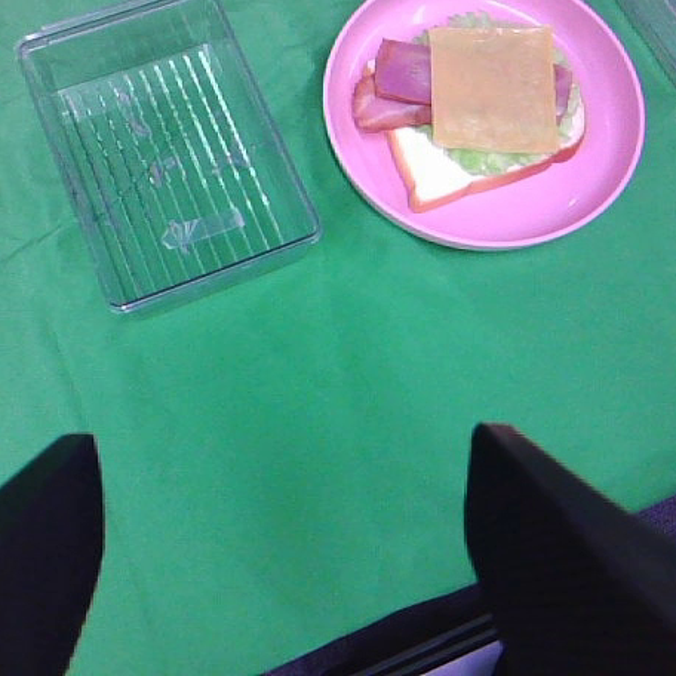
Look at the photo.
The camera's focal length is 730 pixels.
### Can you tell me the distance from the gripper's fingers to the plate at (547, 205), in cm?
41.7 cm.

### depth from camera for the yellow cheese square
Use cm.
48.2 cm.

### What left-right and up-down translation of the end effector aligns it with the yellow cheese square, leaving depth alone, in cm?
Right: 14.5 cm and up: 3.2 cm.

